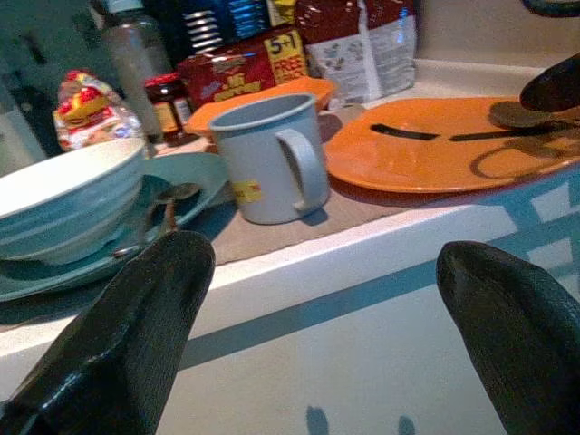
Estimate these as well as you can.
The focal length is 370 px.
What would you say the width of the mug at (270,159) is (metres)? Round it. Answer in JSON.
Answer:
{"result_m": 0.07}
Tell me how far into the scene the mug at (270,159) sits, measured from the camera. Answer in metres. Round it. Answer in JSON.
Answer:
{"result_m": 0.25}
